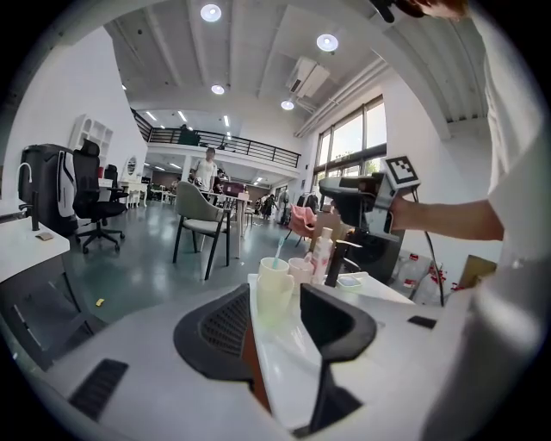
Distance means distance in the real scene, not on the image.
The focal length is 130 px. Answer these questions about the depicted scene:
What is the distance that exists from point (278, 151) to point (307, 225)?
15.721ft

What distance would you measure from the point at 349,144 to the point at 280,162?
11.236 ft

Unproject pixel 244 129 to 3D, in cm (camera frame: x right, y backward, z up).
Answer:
(-145.4, -553.6, 442.6)

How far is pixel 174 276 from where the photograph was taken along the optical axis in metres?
0.911

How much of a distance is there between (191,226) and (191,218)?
0.179 m

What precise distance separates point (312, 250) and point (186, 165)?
619.0 cm

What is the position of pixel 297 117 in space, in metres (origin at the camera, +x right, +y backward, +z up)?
(1.211, -5.834, 5.468)

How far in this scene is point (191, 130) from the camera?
492.6cm

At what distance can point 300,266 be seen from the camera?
0.376 metres

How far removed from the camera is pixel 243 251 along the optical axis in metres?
1.876

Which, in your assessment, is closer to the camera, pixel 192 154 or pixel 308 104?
pixel 308 104

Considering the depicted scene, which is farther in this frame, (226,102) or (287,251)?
(226,102)

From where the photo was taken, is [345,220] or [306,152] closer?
[345,220]

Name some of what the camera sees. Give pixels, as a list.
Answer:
- pale cup [273,289]

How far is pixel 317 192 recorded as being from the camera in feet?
17.287

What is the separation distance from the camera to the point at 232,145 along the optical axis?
5735 millimetres

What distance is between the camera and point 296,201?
20.286ft

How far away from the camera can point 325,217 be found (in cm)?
240.8
